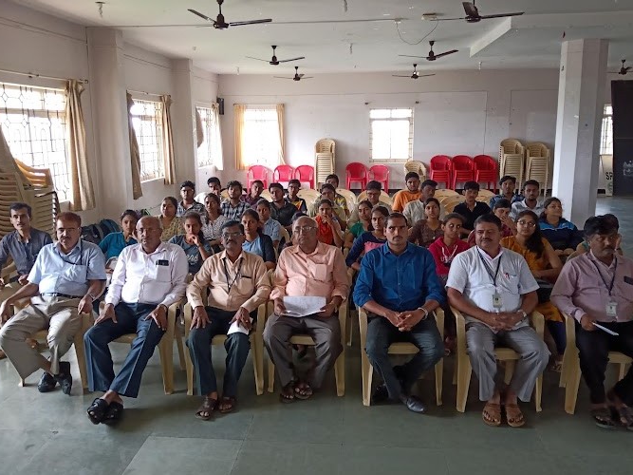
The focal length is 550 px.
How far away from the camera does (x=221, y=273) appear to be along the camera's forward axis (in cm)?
347

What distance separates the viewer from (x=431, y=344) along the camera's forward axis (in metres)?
3.07

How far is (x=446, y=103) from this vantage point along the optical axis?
13.0 metres

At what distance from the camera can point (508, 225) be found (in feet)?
14.8

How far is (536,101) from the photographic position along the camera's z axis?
12843 millimetres

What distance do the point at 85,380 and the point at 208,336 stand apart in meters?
0.88

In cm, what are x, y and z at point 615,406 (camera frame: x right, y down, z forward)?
(164, 92, 300)

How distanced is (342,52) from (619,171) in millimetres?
7550

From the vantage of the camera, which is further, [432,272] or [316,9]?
[316,9]

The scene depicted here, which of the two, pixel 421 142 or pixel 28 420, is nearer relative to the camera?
pixel 28 420

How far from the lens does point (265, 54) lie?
9691 mm

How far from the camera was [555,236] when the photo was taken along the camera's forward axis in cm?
449

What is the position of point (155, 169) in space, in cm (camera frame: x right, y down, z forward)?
(-290, -122, 979)

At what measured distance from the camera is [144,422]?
302 cm

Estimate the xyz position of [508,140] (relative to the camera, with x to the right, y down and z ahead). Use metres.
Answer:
(4.53, -2.30, 12.93)

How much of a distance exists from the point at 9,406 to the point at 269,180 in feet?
34.6

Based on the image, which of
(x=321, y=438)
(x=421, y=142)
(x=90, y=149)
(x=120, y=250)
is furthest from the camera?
(x=421, y=142)

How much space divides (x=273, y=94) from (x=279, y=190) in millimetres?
8033

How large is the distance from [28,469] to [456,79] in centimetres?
1226

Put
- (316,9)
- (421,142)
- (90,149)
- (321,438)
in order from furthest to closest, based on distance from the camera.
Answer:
1. (421,142)
2. (90,149)
3. (316,9)
4. (321,438)

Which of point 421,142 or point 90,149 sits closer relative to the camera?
point 90,149

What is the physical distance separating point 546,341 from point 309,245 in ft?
5.33

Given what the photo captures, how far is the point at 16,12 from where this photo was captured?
5791 mm
